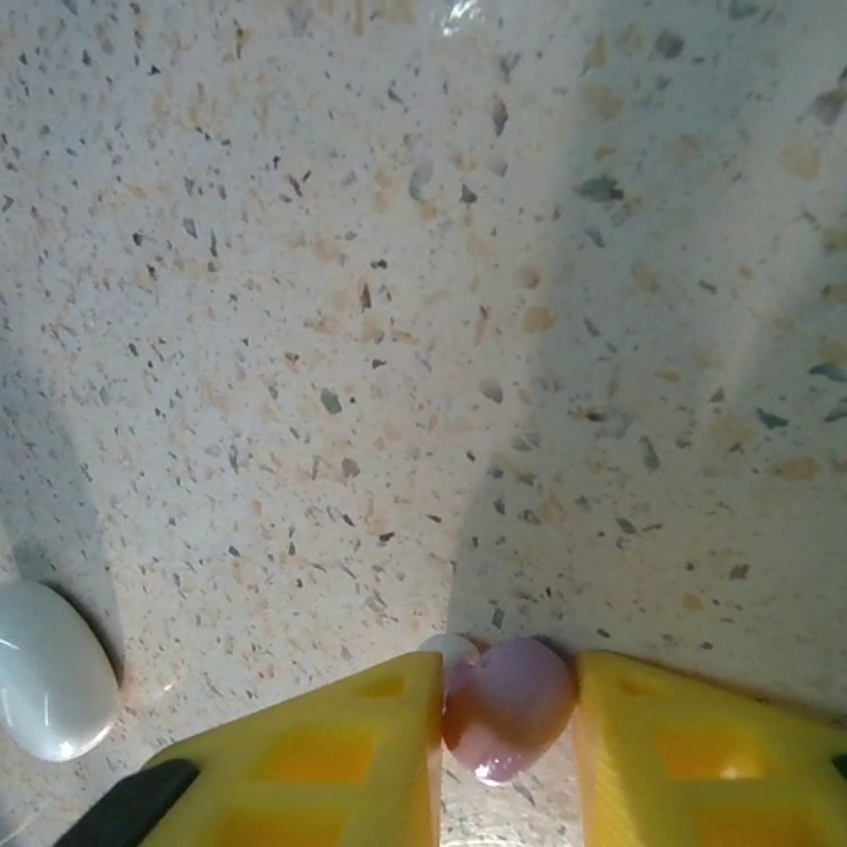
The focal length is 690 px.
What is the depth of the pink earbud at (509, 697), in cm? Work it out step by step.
Actual size ~ 1.8 cm
Edge pixels: (453, 755), (555, 652)
Size in pixels = sqrt((555 - 453)**2 + (755 - 652)**2) = 145 px
Distance = focal length * actual size / size in pixels = 690 * 1.8 / 145 = 8.6 cm
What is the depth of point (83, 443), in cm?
14.4
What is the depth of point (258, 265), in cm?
9.6
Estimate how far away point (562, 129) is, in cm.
6.7
